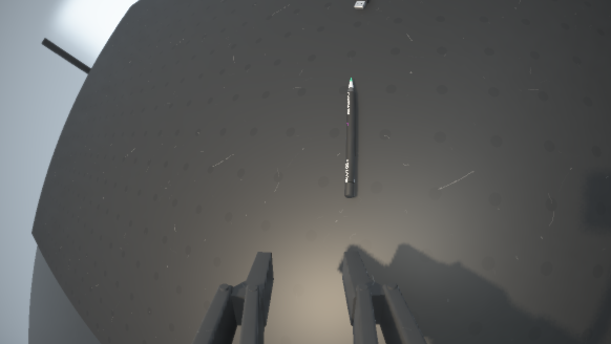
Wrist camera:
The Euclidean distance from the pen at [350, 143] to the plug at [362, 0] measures 208 mm.
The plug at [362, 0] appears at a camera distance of 324 mm.
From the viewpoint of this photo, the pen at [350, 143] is 260 mm away.
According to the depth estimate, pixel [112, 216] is 424 mm from the camera.
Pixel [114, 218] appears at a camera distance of 419 mm.
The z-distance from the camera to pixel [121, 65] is 679 mm.
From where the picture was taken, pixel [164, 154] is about 402 mm away.
